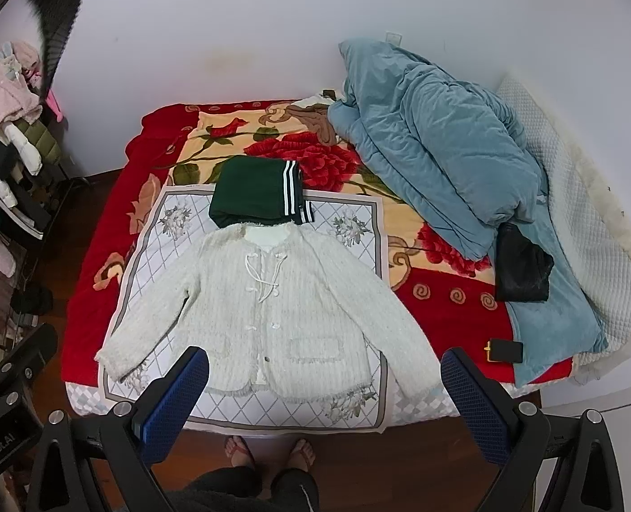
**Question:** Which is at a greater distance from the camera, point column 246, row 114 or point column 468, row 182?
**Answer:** point column 246, row 114

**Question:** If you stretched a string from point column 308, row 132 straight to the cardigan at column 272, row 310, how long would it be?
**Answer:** around 86.2 cm

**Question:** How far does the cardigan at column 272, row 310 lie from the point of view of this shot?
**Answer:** around 76.0 cm

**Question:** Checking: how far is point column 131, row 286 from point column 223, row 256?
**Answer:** around 34.8 cm

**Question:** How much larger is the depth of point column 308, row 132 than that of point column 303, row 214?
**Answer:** around 28.8 cm

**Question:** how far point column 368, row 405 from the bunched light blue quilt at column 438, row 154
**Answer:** around 84.0 cm

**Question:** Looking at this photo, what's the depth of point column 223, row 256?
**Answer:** around 84.3 cm

